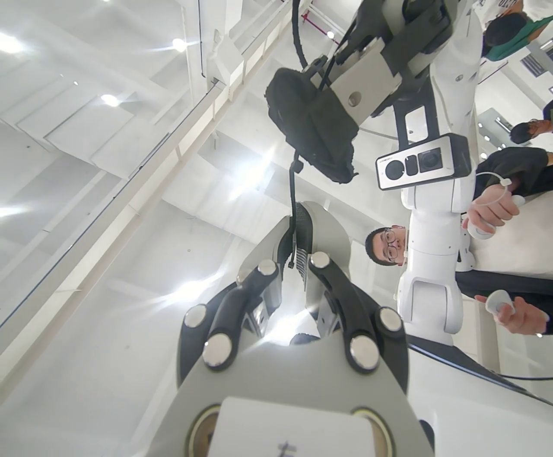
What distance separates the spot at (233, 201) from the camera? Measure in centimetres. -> Around 511.9 cm.
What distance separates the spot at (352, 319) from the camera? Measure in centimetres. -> Around 6.4 cm.
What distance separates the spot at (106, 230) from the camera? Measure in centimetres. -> Around 323.3 cm.
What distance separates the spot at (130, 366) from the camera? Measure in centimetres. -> Around 361.8 cm.
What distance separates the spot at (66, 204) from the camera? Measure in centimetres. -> Around 335.7 cm.
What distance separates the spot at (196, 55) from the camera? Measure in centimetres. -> Around 402.4 cm.
